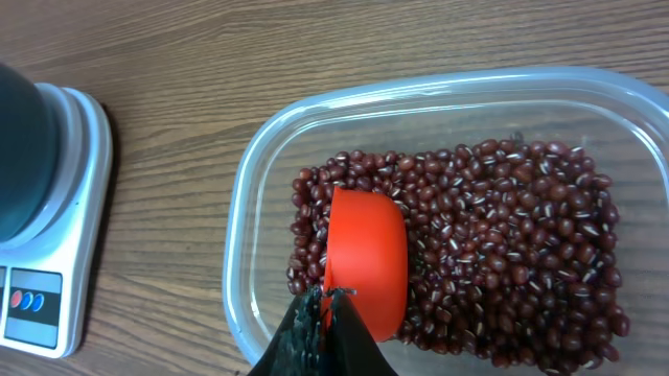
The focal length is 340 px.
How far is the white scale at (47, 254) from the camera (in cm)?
27.4
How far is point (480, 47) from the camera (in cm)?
19.5
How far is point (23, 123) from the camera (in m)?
0.225
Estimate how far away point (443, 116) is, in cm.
13.4
